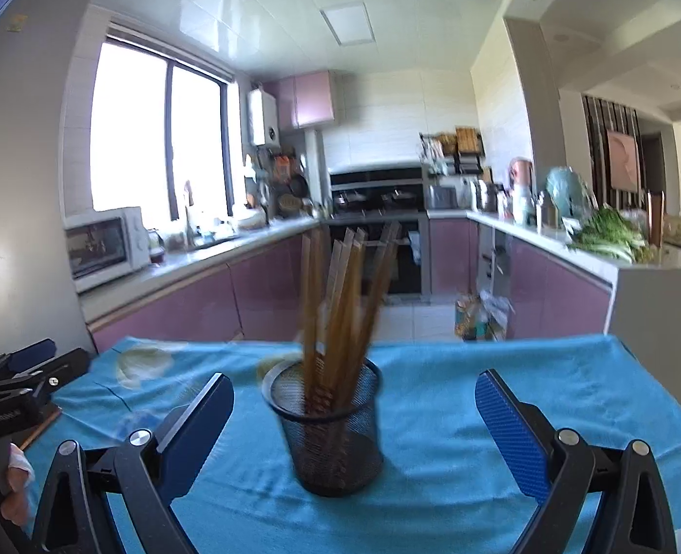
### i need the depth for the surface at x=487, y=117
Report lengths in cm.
The surface at x=487, y=117 sits 217.8 cm from the camera.

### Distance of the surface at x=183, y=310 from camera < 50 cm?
no

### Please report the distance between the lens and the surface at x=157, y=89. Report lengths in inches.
Looking through the camera, the surface at x=157, y=89 is about 55.1 in away.

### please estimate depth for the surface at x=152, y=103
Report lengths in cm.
The surface at x=152, y=103 is at a depth of 138.4 cm.

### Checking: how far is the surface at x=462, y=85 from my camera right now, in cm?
The surface at x=462, y=85 is at a depth of 240.8 cm.

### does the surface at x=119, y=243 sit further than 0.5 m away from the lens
yes

